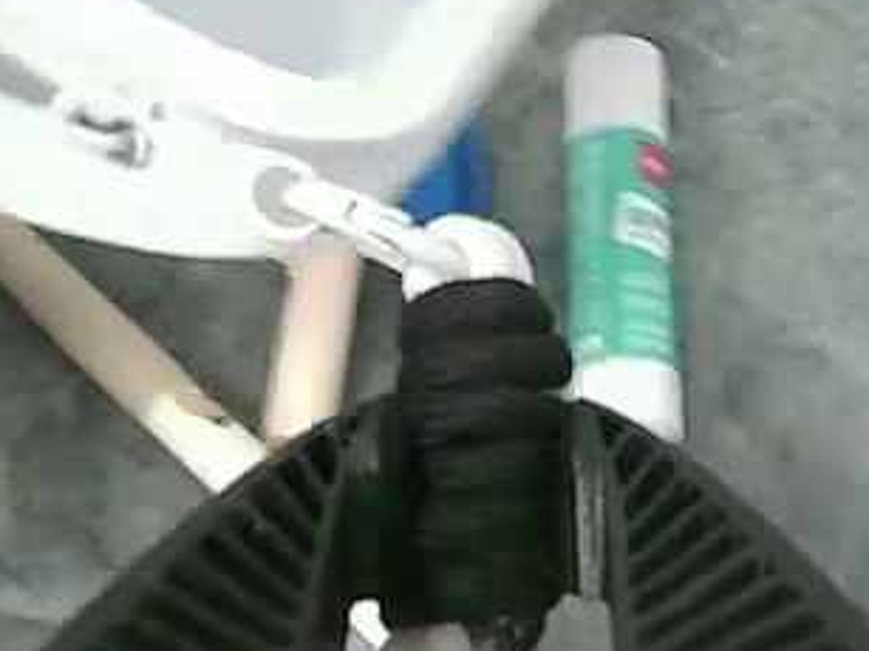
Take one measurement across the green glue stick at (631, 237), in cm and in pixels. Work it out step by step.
Physical size ≈ 2.0 cm
Endpoints: (568, 241), (673, 236)
Apparent size = √((673 − 568)² + (241 − 236)²) = 105 px
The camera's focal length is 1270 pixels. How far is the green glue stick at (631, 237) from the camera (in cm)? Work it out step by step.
Distance from the camera = focal length × physical size / apparent size = 1270 × 2.0 / 105 = 24.2 cm
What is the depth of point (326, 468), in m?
0.120
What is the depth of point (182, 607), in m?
0.094
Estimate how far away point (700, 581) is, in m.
0.102
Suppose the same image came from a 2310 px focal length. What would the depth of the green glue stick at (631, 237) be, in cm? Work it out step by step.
Distance from the camera = focal length × physical size / apparent size = 2310 × 2.0 / 105 = 44.0 cm
